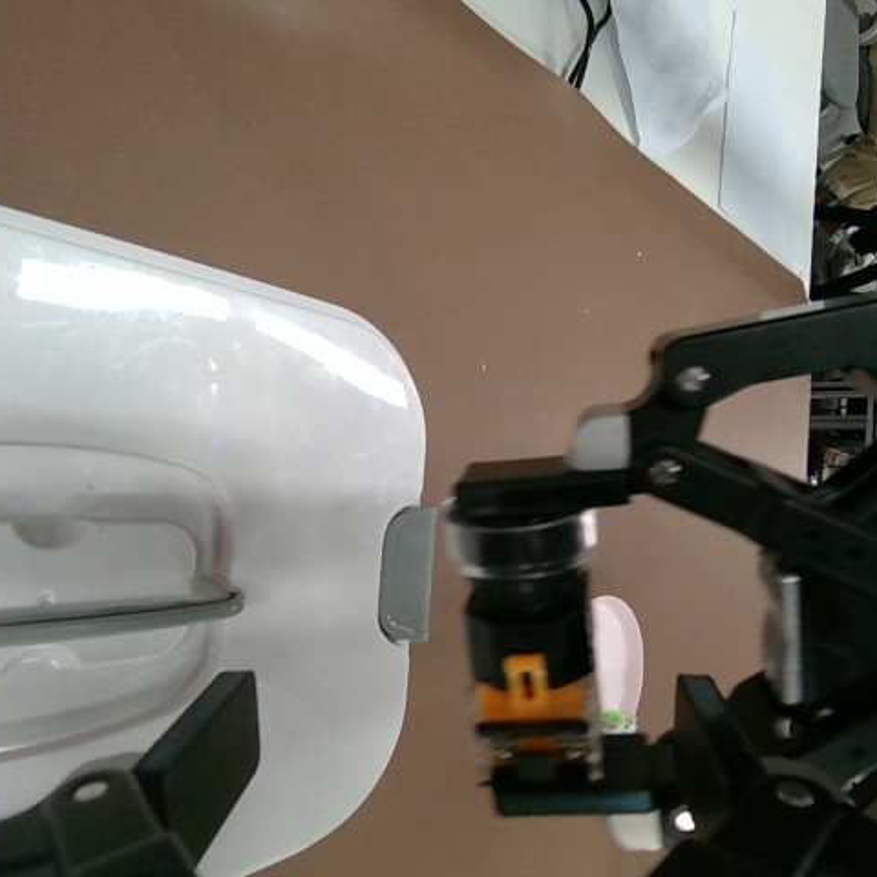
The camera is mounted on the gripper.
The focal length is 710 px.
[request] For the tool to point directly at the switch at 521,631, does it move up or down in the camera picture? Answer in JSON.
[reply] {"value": "up"}
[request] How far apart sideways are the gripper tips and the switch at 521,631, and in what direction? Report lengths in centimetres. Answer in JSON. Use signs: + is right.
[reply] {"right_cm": 1.3}
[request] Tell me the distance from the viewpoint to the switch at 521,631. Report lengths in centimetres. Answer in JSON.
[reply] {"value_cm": 15.6}
